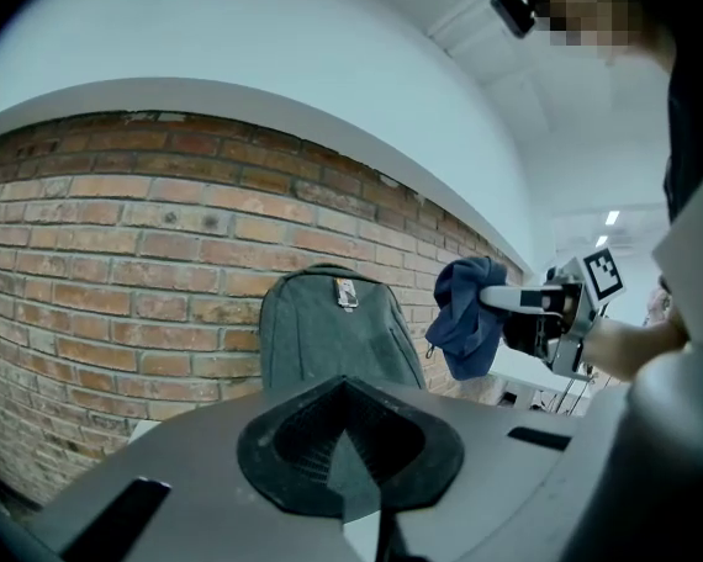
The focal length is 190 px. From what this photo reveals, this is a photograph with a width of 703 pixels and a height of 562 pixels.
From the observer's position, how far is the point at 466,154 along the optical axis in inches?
22.03

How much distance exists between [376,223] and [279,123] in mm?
353

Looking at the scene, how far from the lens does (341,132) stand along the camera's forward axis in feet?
1.120

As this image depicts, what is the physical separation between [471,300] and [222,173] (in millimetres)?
505

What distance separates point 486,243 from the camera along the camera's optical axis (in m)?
0.970

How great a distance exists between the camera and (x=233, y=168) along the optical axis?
0.323 m

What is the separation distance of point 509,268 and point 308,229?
163.7 centimetres

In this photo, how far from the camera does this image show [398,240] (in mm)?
574

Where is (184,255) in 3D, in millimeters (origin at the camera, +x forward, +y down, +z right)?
(280, -52, -321)

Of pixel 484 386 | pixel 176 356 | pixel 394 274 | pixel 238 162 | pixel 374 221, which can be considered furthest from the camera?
pixel 484 386

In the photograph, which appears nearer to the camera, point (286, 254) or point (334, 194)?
point (286, 254)

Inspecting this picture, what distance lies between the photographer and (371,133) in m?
0.341

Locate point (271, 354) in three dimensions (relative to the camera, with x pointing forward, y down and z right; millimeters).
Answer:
(228, 100, -107)

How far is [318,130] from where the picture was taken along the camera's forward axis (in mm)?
335

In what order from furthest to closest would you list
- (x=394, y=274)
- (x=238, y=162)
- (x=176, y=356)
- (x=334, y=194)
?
(x=394, y=274), (x=334, y=194), (x=238, y=162), (x=176, y=356)

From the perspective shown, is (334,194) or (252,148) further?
(334,194)

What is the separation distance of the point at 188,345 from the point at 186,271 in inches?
5.81

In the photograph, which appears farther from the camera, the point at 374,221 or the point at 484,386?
the point at 484,386

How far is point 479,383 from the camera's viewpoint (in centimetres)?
101.8

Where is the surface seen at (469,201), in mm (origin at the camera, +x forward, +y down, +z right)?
(564, -276, 409)

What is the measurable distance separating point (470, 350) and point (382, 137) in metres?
0.442

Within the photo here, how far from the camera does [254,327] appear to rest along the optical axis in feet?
1.158

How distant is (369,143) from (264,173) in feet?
0.809
